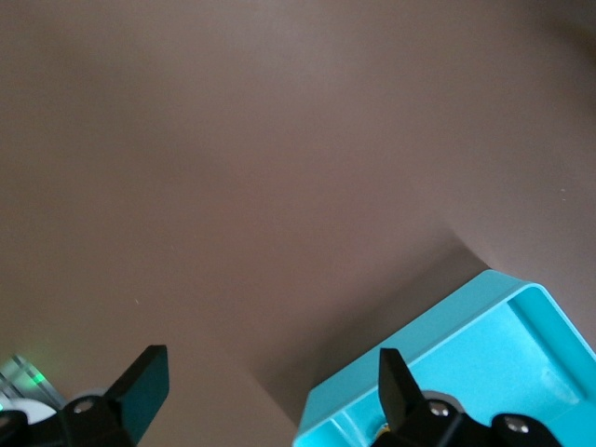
The estimated depth of the spot at <104, 320> from the camera is 51.1 cm.
For the spot at <235, 109> versus the spot at <371, 379>, closer to the camera is the spot at <371, 379>.
The camera is separated from the spot at <352, 59> by 43.9 cm.
The camera depth at the spot at <176, 127> is 46.6 cm.
The spot at <215, 68> is at a depth of 45.3 cm.
